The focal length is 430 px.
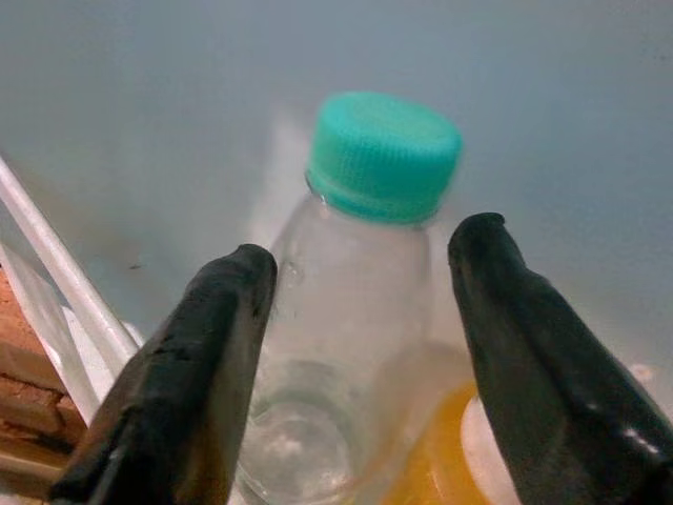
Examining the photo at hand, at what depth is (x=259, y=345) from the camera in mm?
89

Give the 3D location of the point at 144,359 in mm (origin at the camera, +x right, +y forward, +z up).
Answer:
(-27, 61, -16)

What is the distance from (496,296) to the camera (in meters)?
0.076

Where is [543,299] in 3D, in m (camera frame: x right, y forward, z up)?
(0.034, 0.069, -0.008)

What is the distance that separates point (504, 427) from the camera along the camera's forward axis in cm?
7.3

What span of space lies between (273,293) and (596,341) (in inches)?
2.55

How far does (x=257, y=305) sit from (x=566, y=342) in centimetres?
5.3

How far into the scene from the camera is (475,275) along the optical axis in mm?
83

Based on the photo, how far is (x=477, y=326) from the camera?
0.083 metres

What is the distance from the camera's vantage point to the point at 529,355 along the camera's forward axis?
0.209 feet

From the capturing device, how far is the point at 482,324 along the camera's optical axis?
80 mm

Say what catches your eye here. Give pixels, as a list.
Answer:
- clear bottle (346,315)

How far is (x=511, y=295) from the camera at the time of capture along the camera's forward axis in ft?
0.238
